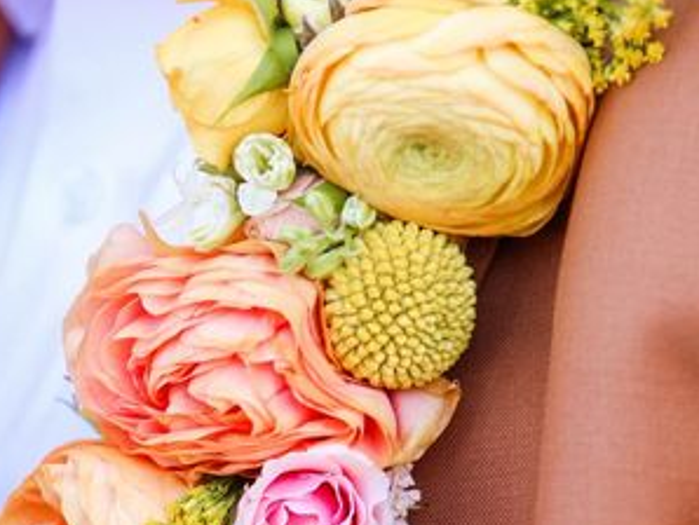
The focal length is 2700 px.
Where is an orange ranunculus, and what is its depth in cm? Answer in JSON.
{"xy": [226, 362], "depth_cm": 47.2}
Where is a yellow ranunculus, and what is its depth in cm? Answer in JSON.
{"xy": [444, 106], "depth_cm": 45.0}
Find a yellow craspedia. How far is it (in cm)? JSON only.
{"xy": [399, 305], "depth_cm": 46.6}
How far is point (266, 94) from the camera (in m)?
0.479
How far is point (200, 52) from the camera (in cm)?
48.4
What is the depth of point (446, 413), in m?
0.476
